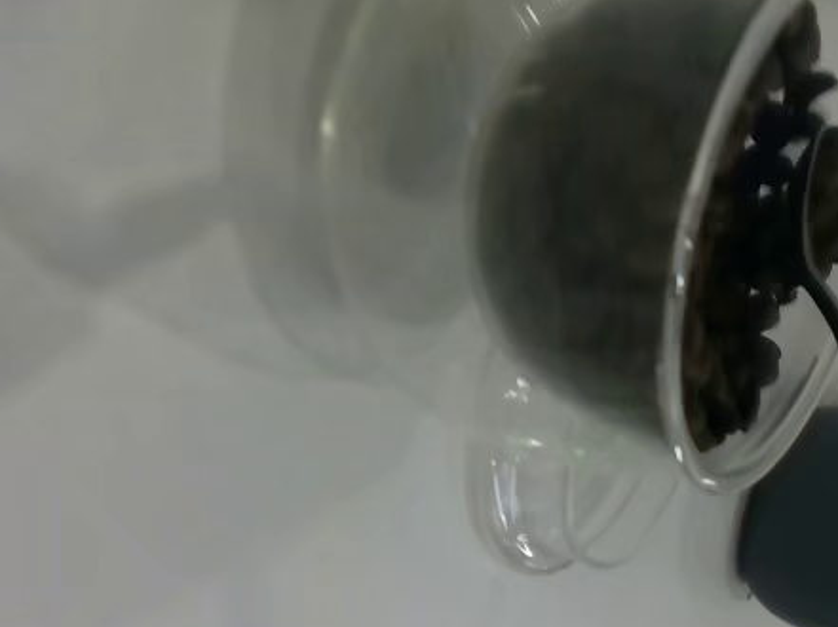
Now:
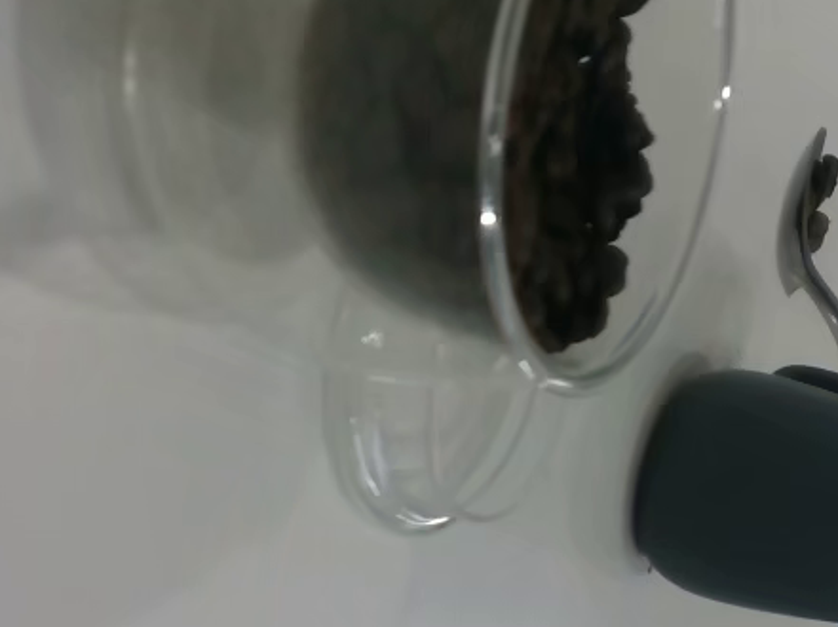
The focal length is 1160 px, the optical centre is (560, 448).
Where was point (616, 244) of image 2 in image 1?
[769, 335]
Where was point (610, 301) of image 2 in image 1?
[762, 392]
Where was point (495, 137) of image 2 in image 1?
[682, 270]
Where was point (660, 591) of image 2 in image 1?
[758, 617]
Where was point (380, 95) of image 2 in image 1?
[569, 215]
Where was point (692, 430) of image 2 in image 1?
[805, 467]
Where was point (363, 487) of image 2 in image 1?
[495, 522]
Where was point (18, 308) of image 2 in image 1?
[212, 380]
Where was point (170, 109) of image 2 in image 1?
[354, 190]
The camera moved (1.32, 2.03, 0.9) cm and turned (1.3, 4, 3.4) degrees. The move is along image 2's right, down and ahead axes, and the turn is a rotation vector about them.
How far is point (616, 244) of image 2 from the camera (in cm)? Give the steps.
Match in image 1: (769, 335)
Lens distortion: small
Without the rotation = (769, 335) rotated by (-1.3, -4, -3.4) degrees = (680, 353)
Parallax in y = 353 - 244 = 109 px
Pixels from centre = 353 - 448 = -95 px
Depth = (focal length * move down - pixels from centre * move ahead) / parallax = (1160 * 2.03 - (-95) * 0.9) / 109 = (2354.8 - (-85.5)) / 109 = 2440.3 / 109 = 22.4 cm
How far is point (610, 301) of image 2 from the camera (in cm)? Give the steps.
Match in image 1: (762, 392)
Lens distortion: small
Without the rotation = (762, 392) rotated by (-1.3, -4, -3.4) degrees = (676, 409)
Parallax in y = 409 - 301 = 108 px
Pixels from centre = 409 - 448 = -39 px
Depth = (focal length * move down - pixels from centre * move ahead) / parallax = (1160 * 2.03 - (-39) * 0.9) / 108 = (2354.8 - (-35.1)) / 108 = 2389.9 / 108 = 22.1 cm
